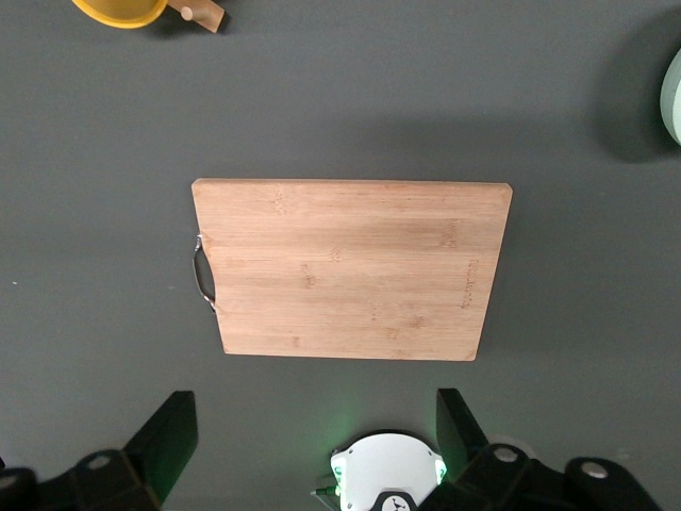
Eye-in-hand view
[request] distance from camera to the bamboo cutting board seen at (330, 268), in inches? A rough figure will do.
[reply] About 19 inches.
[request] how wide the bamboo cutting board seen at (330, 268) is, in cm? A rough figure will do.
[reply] About 32 centimeters.
